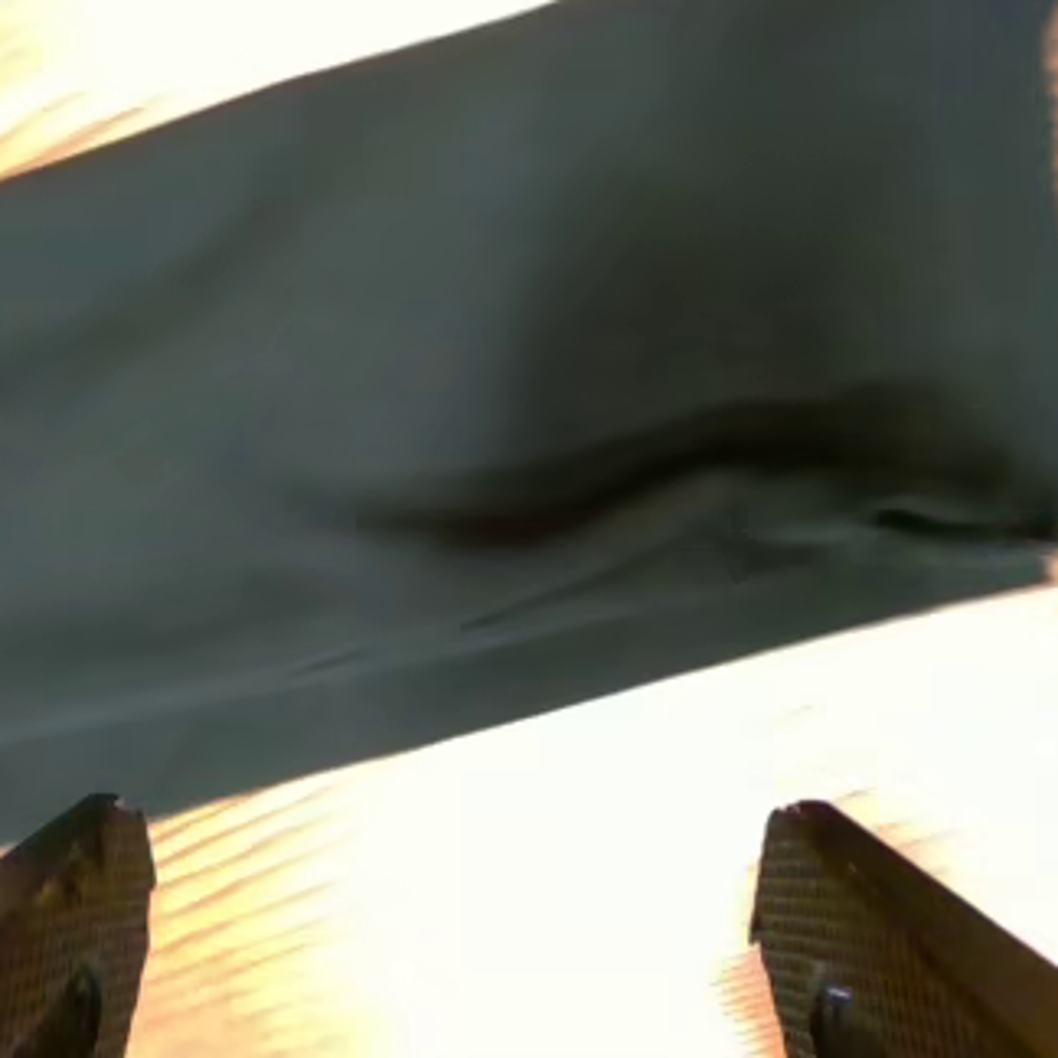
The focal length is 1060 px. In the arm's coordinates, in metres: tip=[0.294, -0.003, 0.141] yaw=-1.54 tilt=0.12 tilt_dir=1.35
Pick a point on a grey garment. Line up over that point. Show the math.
Grey garment: at (501, 383)
Spot straight below the gripper: (535, 362)
Error right in the image ≈ -0.008 m
Error up in the image ≈ -0.005 m
Image right, in the arm's axes = (cos(yaw), sin(yaw)) = (cos(-1.54), sin(-1.54)) = (0.031, -1.000)
Image up, in the arm's axes = (-sin(yaw), cos(yaw)) = (1.000, 0.031)
Move = error right × image right + error up × image up = -0.008 × (0.031, -1.000) + (-0.005) × (1.000, 0.031) = (-0.005, 0.008) m
Goal = tip + move = (0.294, -0.003) + (-0.005, 0.008) = (0.289, 0.005) m
Distance to move = √((-0.005)² + 0.008²) = 0.009 m
Lined up already (within 0.02 m)? 0.009 < 0.02, so yes
